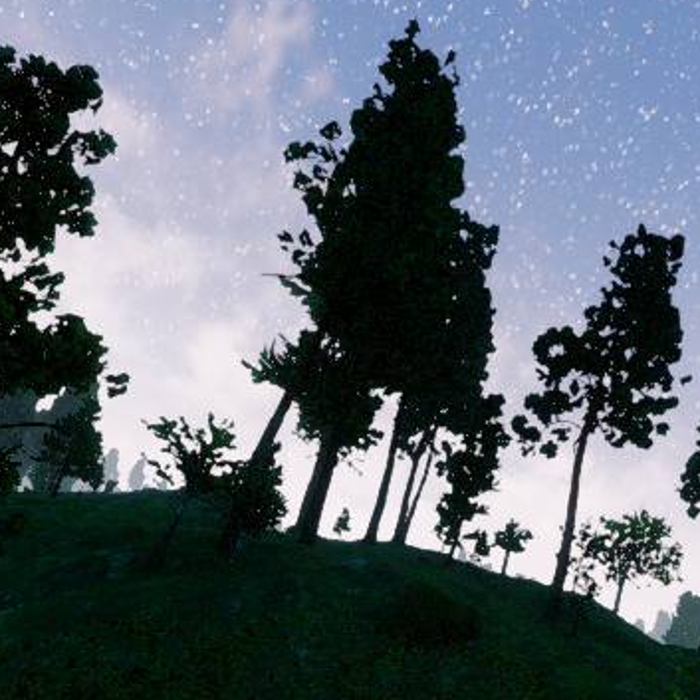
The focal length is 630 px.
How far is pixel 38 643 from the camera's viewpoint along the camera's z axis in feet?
108

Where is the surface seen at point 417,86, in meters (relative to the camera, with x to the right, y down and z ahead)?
(6.29, -22.16, 58.41)

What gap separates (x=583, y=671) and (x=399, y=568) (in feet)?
51.8

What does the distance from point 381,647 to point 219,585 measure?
38.5ft

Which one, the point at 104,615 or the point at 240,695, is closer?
the point at 240,695

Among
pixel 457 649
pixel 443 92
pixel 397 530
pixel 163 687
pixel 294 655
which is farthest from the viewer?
pixel 397 530

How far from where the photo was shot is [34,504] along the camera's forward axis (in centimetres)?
6294

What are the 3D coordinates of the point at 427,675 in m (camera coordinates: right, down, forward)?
(4.08, 17.27, 31.26)

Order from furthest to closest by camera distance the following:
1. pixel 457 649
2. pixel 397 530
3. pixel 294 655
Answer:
pixel 397 530 > pixel 457 649 > pixel 294 655

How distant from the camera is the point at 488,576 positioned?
53.7 m

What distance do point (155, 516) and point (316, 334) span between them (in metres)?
23.1

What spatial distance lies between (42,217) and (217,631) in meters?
22.6

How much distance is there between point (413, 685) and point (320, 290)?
37895 mm

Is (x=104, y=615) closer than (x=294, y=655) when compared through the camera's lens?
No

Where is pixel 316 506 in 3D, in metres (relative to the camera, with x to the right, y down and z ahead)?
(-2.86, 14.35, 56.76)

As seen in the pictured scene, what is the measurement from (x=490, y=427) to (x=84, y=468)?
46.0 metres

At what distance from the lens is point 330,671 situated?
30283mm

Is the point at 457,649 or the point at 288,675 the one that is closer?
the point at 288,675

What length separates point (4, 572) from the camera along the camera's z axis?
41771mm

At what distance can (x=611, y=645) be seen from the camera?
42.0m

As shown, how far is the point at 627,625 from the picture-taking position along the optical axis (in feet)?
153

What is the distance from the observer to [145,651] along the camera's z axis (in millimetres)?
31367

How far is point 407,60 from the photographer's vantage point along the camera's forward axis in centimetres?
6186
